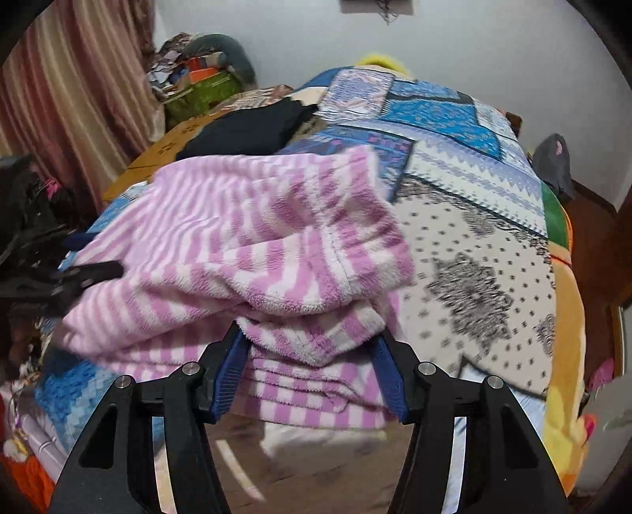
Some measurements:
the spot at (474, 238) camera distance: 8.9 inches
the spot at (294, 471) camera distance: 3.3 inches
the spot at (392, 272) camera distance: 3.4 inches
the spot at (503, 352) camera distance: 5.8 inches
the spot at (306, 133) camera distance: 15.0 inches
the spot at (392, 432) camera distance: 4.1 inches
